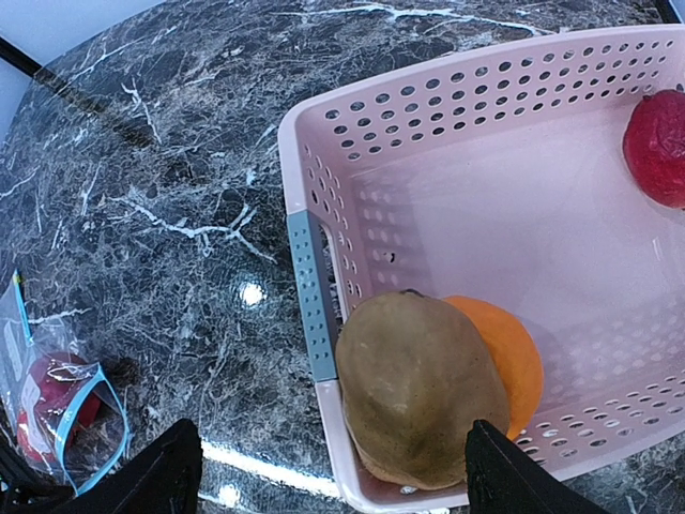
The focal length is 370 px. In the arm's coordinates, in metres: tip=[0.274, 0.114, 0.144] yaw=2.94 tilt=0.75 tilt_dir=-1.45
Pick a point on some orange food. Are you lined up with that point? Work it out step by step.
Orange food: at (515, 353)
Where the gripper would land, going straight down: (358, 424)
Error right in the picture ≈ 0.064 m
Error up in the picture ≈ 0.021 m
Picture right, in the arm's axes = (cos(yaw), sin(yaw)) = (cos(2.94), sin(2.94)) = (-0.980, 0.200)
Picture up, in the arm's axes = (-sin(yaw), cos(yaw)) = (-0.200, -0.980)
Move = error right × picture right + error up × picture up = 0.064 × (-0.980, 0.200) + 0.021 × (-0.200, -0.980) = (-0.067, -0.008) m
New position = tip + move = (0.274, 0.114) + (-0.067, -0.008) = (0.207, 0.106) m
Length of the move = √((-0.067)² + (-0.008)²) = 0.067 m
Lined up (within 0.02 m)? 0.067 ≥ 0.02, so no
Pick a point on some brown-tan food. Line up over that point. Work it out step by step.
Brown-tan food: at (417, 372)
Where the gripper would land, going straight down: (358, 424)
Error right in the picture ≈ 0.022 m
Error up in the picture ≈ 0.019 m
Picture right, in the arm's axes = (cos(yaw), sin(yaw)) = (cos(2.94), sin(2.94)) = (-0.980, 0.200)
Picture up, in the arm's axes = (-sin(yaw), cos(yaw)) = (-0.200, -0.980)
Move = error right × picture right + error up × picture up = 0.022 × (-0.980, 0.200) + 0.019 × (-0.200, -0.980) = (-0.025, -0.014) m
New position = tip + move = (0.274, 0.114) + (-0.025, -0.014) = (0.249, 0.100) m
Length of the move = √((-0.025)² + (-0.014)²) = 0.029 m
Lined up already (within 0.02 m)? 0.029 ≥ 0.02, so no
